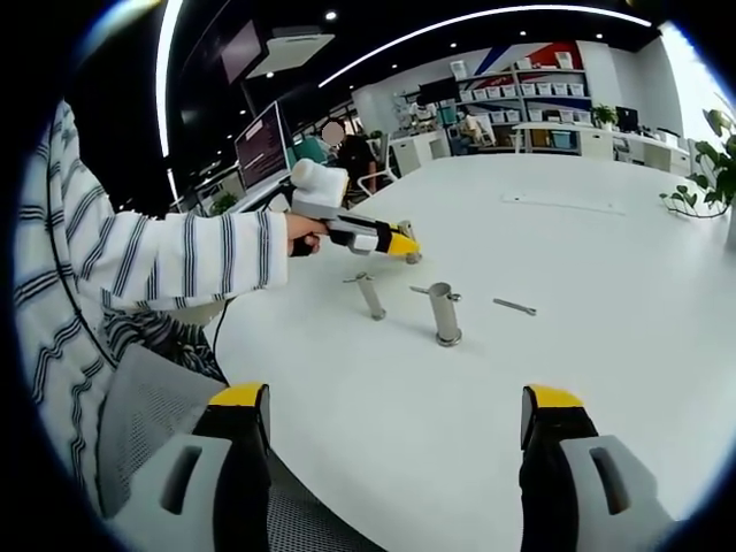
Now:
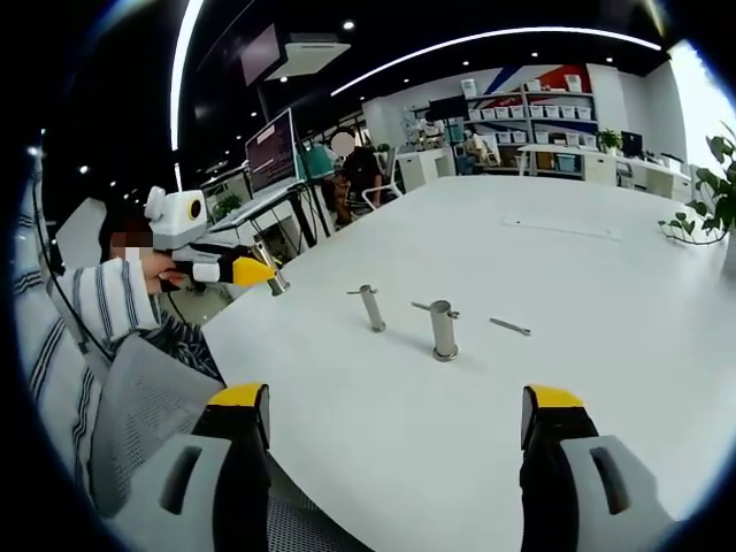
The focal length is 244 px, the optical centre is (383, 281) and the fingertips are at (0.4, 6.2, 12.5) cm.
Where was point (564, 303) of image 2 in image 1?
[568, 279]
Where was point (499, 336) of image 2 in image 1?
[503, 317]
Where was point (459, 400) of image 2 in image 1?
[464, 387]
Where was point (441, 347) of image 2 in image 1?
[443, 332]
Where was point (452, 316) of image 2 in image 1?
[453, 299]
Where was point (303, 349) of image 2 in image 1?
[302, 341]
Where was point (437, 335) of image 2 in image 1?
[438, 319]
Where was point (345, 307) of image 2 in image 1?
[343, 296]
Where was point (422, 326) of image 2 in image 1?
[422, 310]
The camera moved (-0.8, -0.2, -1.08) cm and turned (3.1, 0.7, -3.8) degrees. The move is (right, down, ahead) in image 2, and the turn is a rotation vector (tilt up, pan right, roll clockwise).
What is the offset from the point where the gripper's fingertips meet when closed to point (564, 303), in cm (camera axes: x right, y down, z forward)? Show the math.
Same point in image 1: (568, 279)
Lens distortion: too large to triangulate
Estimated depth ~ 24.6 cm
Right of the camera ~ 22.8 cm
Down from the camera ~ 2.7 cm
From the fingertips = (right, down, depth) - fingertips = (22.8, 2.7, 24.6) - (0.4, 6.2, 12.5) = (22.4, -3.5, 12.1) cm
Between the fingers? no
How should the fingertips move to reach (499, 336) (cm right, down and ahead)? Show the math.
Same point in image 1: (503, 317)
Lens distortion: small
Corrected for the turn = (503, 317) rotated by (-3.1, -0.7, 3.8) degrees = (497, 338)
Disparity in x = 497 - 499 = -2 px, too small to triangulate
Estimated depth ~ 24.2 cm
Right of the camera ~ 12.7 cm
Down from the camera ~ 6.0 cm
From the fingertips = (right, down, depth) - fingertips = (12.7, 6.0, 24.2) - (0.4, 6.2, 12.5) = (12.3, -0.2, 11.7) cm
Between the fingers? no
